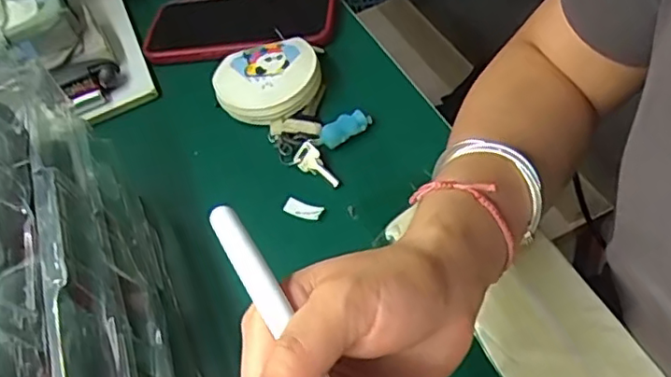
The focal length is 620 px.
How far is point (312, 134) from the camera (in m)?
0.436
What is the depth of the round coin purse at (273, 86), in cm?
47.7
